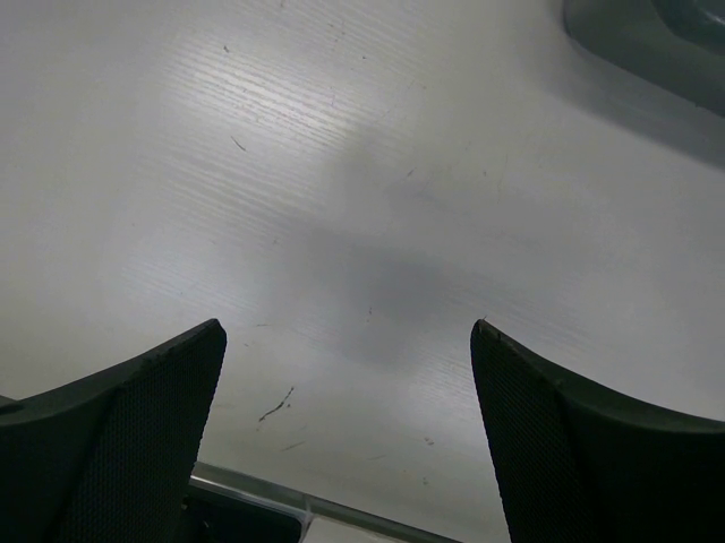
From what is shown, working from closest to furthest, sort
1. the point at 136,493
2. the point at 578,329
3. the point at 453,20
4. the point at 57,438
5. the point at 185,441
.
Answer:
the point at 57,438, the point at 136,493, the point at 185,441, the point at 453,20, the point at 578,329

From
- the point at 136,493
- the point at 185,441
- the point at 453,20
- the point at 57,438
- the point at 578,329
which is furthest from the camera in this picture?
the point at 578,329

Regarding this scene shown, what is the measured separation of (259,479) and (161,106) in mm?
288

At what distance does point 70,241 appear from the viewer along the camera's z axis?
30.5 centimetres

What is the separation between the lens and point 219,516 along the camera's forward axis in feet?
1.189

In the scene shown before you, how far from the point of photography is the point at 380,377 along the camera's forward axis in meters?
0.337

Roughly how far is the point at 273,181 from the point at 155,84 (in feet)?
0.308

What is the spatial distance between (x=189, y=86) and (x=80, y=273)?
151mm

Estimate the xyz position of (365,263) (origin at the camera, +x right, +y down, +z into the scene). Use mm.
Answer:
(2, -9, 313)

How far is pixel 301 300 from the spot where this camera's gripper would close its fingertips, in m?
0.174

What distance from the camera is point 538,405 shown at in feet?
0.297

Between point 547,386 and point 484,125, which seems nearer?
point 547,386

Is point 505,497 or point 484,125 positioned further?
point 484,125

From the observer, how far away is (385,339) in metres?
0.329

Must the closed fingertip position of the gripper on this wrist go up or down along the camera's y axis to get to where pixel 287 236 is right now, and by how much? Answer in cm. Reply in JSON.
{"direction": "up", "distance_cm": 4.3}

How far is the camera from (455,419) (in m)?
0.348

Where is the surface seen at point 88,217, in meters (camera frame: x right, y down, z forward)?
(-0.186, -0.040, 0.301)

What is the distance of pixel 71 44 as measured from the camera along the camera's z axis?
27.2 cm

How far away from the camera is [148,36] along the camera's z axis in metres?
0.271

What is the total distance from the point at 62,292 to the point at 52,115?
0.120 m

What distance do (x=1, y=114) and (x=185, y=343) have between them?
275 mm

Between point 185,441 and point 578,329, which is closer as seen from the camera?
point 185,441

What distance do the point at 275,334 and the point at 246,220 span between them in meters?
0.085

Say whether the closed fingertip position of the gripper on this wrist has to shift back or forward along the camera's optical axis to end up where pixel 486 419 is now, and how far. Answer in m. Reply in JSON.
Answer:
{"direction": "back", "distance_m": 0.021}

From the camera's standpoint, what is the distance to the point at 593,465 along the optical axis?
69 millimetres

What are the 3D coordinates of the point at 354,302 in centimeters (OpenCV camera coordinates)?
(-0.6, 1.9, 32.0)

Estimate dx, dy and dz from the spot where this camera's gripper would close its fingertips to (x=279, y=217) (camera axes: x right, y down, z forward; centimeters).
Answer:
(-5.1, -5.6, 15.3)
